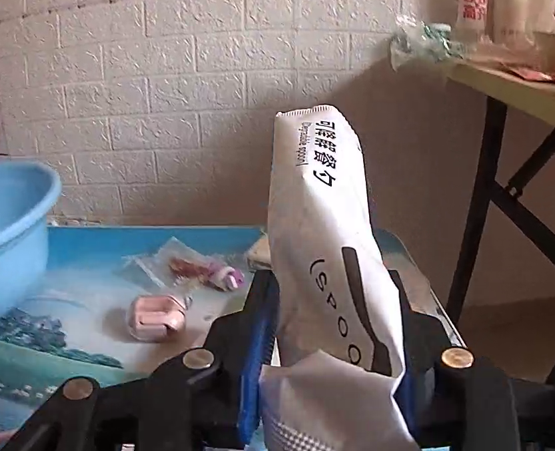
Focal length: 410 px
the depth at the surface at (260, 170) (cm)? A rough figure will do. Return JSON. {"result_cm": 82}
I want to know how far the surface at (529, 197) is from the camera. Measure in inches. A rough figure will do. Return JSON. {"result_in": 32}
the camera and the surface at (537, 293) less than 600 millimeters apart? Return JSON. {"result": false}
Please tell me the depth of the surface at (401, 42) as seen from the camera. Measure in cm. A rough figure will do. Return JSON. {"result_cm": 57}
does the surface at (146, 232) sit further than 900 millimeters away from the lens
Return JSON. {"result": false}
